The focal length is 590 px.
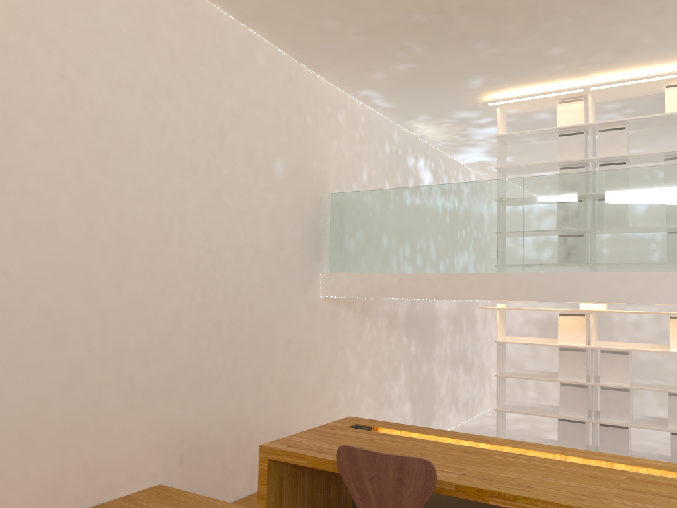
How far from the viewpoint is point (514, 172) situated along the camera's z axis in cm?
603

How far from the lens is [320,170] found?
5.52 meters

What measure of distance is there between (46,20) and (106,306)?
162 cm

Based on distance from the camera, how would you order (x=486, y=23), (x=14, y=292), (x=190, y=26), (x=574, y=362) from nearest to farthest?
1. (x=14, y=292)
2. (x=190, y=26)
3. (x=486, y=23)
4. (x=574, y=362)

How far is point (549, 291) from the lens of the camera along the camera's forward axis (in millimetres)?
4413

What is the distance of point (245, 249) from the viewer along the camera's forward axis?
15.0ft

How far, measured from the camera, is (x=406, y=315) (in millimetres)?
7087

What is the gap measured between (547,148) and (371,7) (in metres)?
4.41

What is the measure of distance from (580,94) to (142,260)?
431cm

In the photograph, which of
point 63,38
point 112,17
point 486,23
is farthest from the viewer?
point 486,23

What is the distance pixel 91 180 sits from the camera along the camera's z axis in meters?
3.41

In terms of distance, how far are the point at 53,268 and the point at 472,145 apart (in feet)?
19.4

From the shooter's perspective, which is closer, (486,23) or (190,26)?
(190,26)

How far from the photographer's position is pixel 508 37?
4624mm

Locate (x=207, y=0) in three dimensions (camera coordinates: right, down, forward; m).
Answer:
(-0.95, -1.84, 4.25)

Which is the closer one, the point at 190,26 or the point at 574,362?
the point at 190,26

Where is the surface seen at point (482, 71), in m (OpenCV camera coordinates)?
(1.31, -1.65, 5.31)

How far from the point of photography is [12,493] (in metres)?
2.98

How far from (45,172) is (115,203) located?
0.47 meters

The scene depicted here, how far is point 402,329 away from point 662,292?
3.37 meters

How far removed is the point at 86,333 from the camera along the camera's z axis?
3.36 m

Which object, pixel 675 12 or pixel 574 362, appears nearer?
pixel 675 12

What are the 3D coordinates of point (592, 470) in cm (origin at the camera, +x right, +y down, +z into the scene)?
(95, 81, 220)
